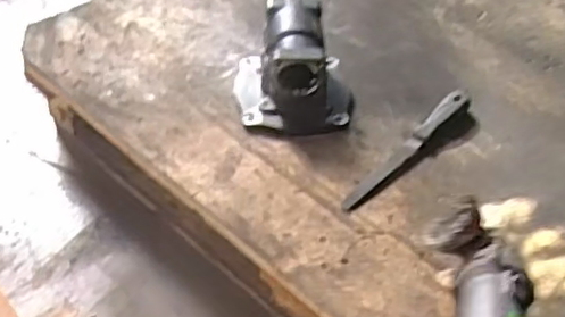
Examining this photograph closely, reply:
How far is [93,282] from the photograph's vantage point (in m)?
0.909

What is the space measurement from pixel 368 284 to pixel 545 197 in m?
0.271

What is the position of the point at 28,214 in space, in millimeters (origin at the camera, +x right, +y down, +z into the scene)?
(-346, 76, 974)

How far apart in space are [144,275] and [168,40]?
34.2 centimetres

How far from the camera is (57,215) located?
97.8 cm

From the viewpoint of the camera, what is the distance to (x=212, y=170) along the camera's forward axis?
0.862m

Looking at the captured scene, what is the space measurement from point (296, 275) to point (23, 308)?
358mm

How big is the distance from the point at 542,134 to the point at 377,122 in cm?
21.7

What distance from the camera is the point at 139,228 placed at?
963 mm

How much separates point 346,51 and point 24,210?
0.500 m

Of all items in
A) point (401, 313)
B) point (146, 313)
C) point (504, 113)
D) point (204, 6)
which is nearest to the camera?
point (401, 313)

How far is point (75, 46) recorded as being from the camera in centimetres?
100.3

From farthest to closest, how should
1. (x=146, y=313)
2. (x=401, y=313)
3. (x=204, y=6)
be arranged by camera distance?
(x=204, y=6)
(x=146, y=313)
(x=401, y=313)

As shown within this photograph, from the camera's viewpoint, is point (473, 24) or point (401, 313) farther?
point (473, 24)

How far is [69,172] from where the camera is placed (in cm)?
102.2

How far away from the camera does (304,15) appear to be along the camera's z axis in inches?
36.57

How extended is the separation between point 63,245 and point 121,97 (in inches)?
8.36

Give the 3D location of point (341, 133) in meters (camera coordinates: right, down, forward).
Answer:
(0.076, -0.032, 0.921)

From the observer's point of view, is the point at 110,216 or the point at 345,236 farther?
the point at 110,216

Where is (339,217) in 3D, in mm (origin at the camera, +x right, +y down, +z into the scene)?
(66, 68, 829)

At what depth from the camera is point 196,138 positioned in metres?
0.900

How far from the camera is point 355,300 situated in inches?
29.65

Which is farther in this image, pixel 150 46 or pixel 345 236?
pixel 150 46
